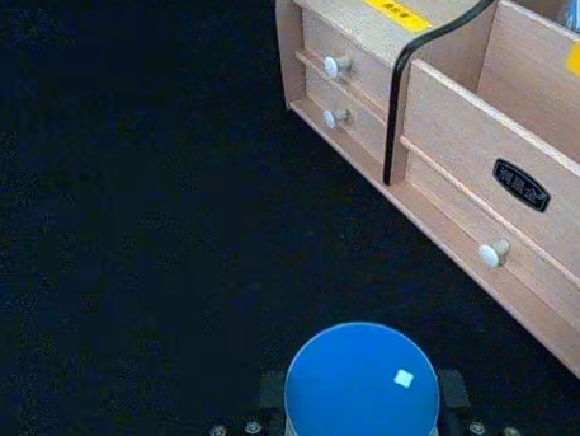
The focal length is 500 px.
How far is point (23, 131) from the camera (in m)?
0.35
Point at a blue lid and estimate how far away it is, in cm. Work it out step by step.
Location: (362, 397)
Edges: (286, 397), (438, 397)
Size in pixels = 438 - 286 = 152 px
Real size ≈ 4.6 cm
Distance = focal length × real size / size in pixels = 500 × 4.6 / 152 = 15.1 cm
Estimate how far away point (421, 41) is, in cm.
24.3
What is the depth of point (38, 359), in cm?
23.9
